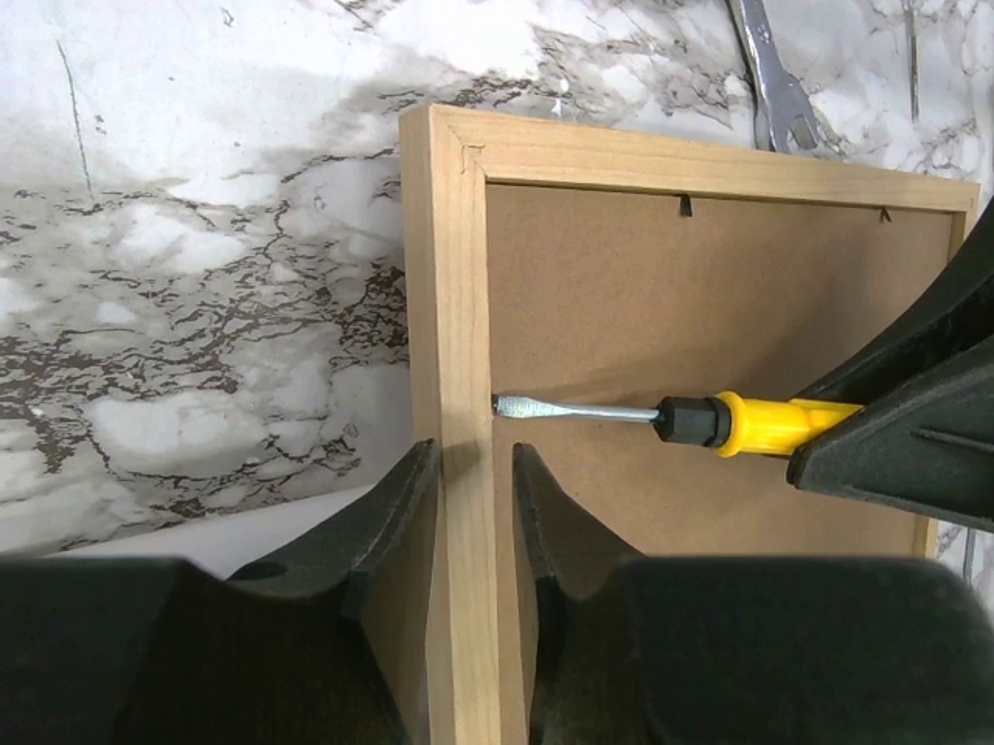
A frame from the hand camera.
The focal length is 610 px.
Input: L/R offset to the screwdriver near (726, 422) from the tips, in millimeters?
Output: 71 mm to the right
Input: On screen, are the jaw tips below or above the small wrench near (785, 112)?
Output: Below
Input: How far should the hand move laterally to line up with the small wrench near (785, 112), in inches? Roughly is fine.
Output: 6 in to the right
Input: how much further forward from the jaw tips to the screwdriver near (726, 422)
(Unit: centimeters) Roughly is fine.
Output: Roughly 2 cm
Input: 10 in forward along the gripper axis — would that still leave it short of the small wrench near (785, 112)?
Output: No
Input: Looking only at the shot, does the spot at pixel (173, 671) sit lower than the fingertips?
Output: Yes
